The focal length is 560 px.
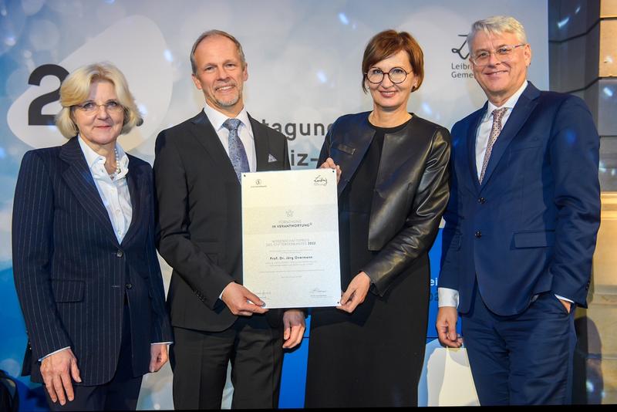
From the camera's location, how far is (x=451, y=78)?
3.59 metres

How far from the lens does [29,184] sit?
6.98 ft

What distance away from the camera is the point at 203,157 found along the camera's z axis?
2.49 meters

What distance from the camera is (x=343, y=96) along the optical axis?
3.61 meters

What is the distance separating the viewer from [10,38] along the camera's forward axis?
353cm

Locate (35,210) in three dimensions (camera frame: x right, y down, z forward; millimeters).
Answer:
(-1033, 16, 2123)

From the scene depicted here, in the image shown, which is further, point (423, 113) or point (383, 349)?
point (423, 113)

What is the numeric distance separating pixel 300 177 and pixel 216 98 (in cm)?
54

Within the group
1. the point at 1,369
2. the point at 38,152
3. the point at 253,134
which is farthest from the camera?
the point at 1,369

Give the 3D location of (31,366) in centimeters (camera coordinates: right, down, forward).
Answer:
(-106, 61, 215)

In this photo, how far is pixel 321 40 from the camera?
3.59 metres

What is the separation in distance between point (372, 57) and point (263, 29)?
1281 mm

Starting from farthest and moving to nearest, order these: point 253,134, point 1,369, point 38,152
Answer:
point 1,369
point 253,134
point 38,152

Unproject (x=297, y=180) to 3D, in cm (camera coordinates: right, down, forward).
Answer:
(-5, -11, 251)

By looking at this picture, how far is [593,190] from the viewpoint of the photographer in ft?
7.53

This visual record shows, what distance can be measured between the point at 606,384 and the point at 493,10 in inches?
93.7

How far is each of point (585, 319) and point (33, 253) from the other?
3.01m

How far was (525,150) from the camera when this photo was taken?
7.97ft

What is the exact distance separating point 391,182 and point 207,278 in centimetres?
90

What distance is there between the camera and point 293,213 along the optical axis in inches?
99.3

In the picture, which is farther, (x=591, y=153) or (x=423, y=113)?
(x=423, y=113)

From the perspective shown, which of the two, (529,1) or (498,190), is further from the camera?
(529,1)

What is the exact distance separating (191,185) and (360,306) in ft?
3.02
